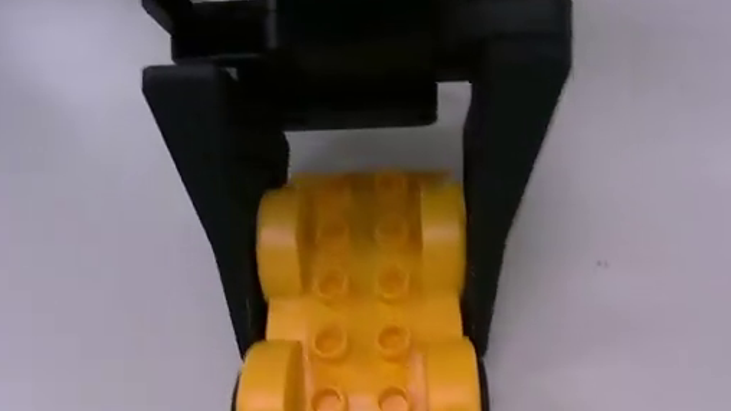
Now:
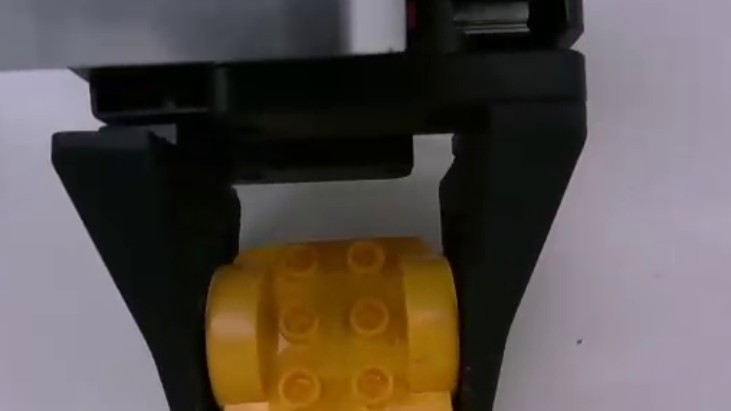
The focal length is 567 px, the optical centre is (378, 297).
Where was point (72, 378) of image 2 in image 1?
[165, 302]
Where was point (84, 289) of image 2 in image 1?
[171, 231]
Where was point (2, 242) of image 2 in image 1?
[101, 193]
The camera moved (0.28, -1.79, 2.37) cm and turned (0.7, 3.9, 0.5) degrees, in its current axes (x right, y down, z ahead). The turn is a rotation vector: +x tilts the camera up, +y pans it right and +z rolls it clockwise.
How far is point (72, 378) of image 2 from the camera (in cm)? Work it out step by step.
Match in image 1: (165, 302)
Lens distortion: small
Corrected for the turn = (165, 302) rotated by (-0.7, -3.9, -0.5) degrees = (120, 311)
Shift in y = 311 − 378 = -67 px
Pixels from centre = 311 − 297 = 14 px
Depth = (focal length × move down − pixels from centre × move ahead) / shift = (567 × (-1.79) − 14 × 2.37) / (-67) = (-1014.93 − 33.18) / (-67) = -1048.11 / (-67) = 15.6 cm
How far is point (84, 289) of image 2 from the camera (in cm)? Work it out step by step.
Match in image 1: (171, 231)
Lens distortion: small
Corrected for the turn = (171, 231) rotated by (-0.7, -3.9, -0.5) degrees = (126, 238)
Shift in y = 238 − 289 = -51 px
Pixels from centre = 238 − 297 = -59 px
Depth = (focal length × move down − pixels from centre × move ahead) / shift = (567 × (-1.79) − (-59) × 2.37) / (-51) = (-1014.93 − (-139.83)) / (-51) = -875.1 / (-51) = 17.2 cm
